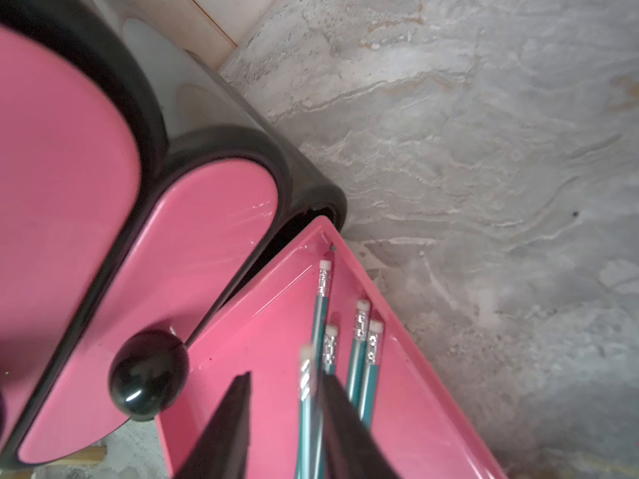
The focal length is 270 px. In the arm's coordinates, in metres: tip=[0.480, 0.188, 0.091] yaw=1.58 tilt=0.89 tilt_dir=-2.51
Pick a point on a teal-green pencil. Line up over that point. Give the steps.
Teal-green pencil: pixel (368, 391)
Going straight down, the gripper lands at: (354, 361)
Error right in the picture: about 0.006 m
Error up in the picture: about -0.013 m
Picture right, in the arm's axes = (cos(yaw), sin(yaw)) = (cos(1.58), sin(1.58)) = (-0.009, 1.000)
Picture up, in the arm's axes = (-sin(yaw), cos(yaw)) = (-1.000, -0.009)
Move = error right * picture right + error up * picture up = 0.006 * (-0.009, 1.000) + (-0.013) * (-1.000, -0.009) = (0.013, 0.006) m
New position = tip + move = (0.480, 0.188) + (0.013, 0.006) = (0.493, 0.194) m
Distance to move = sqrt(0.013^2 + 0.006^2) = 0.014 m
Lined up already (within 0.02 m)? 0.014 < 0.02, so yes
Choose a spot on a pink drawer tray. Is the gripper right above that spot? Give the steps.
Pink drawer tray: pixel (253, 338)
Going straight down, the gripper lands at: (354, 361)
Error right in the picture: about -0.072 m
Error up in the picture: about 0.006 m
Picture right, in the arm's axes = (cos(yaw), sin(yaw)) = (cos(1.58), sin(1.58)) = (-0.009, 1.000)
Picture up, in the arm's axes = (-sin(yaw), cos(yaw)) = (-1.000, -0.009)
Move = error right * picture right + error up * picture up = -0.072 * (-0.009, 1.000) + 0.006 * (-1.000, -0.009) = (-0.005, -0.072) m
New position = tip + move = (0.480, 0.188) + (-0.005, -0.072) = (0.475, 0.116) m
Distance to move = sqrt((-0.005)^2 + (-0.072)^2) = 0.072 m
Lined up (within 0.02 m)? 0.072 >= 0.02, so no
